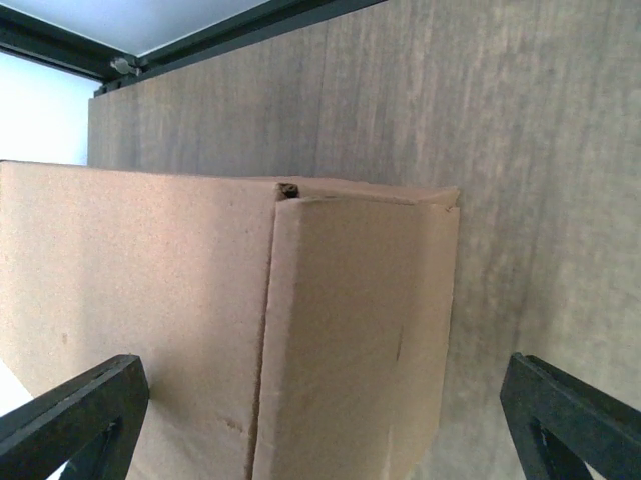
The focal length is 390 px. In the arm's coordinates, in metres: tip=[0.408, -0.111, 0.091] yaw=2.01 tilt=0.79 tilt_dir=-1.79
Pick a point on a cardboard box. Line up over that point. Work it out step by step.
Cardboard box: pixel (285, 319)
Going straight down, the gripper lands at: (325, 380)
Offset right in the picture ≈ 0.009 m (measured parallel to the ground, though from here the point appears left of the landing spot)
Offset up in the picture ≈ 0.020 m
Picture right, in the arm's axes = (cos(yaw), sin(yaw)) = (cos(2.01), sin(2.01)) = (-0.425, 0.905)
Picture up, in the arm's axes = (-sin(yaw), cos(yaw)) = (-0.905, -0.425)
Move = offset right × picture right + offset up × picture up = 0.009 × (-0.425, 0.905) + 0.020 × (-0.905, -0.425) = (-0.022, 0.000) m
New position = tip + move = (0.408, -0.111) + (-0.022, 0.000) = (0.386, -0.111) m
Distance to move = √((-0.022)² + 0.000²) = 0.022 m
Lined up already (within 0.02 m)? 0.022 ≥ 0.02, so no
